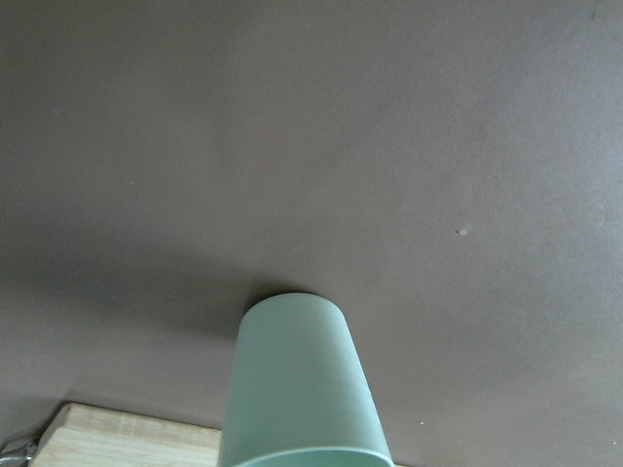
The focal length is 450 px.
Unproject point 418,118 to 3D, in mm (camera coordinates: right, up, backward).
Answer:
(40, 43, -170)

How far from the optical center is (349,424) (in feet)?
0.577

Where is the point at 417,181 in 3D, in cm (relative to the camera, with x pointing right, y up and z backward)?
(4.4, 2.2, -19.1)

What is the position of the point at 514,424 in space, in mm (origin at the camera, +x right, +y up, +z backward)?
(172, -164, -382)

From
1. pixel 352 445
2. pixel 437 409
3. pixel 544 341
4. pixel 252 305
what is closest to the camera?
pixel 352 445

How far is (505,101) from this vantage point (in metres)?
0.168

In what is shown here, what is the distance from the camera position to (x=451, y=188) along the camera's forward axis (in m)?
0.195

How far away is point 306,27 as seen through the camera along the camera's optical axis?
0.144m

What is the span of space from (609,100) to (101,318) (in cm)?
25.2

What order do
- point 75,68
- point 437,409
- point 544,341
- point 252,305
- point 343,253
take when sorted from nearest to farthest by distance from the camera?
1. point 75,68
2. point 343,253
3. point 252,305
4. point 544,341
5. point 437,409

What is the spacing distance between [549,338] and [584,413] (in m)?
0.149

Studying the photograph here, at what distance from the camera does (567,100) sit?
0.170m

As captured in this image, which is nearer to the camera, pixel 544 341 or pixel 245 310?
pixel 245 310

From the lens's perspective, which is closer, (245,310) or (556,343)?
(245,310)

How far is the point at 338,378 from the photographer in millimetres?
193

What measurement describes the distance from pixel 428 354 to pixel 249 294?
131mm

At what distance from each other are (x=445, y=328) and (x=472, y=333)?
0.020 m

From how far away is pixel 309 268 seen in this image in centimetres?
22.3

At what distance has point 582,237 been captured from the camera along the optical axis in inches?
8.88

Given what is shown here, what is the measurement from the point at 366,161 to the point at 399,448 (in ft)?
1.020

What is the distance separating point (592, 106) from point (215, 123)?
144 millimetres

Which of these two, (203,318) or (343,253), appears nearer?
(343,253)

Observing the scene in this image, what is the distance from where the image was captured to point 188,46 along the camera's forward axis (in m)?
0.144
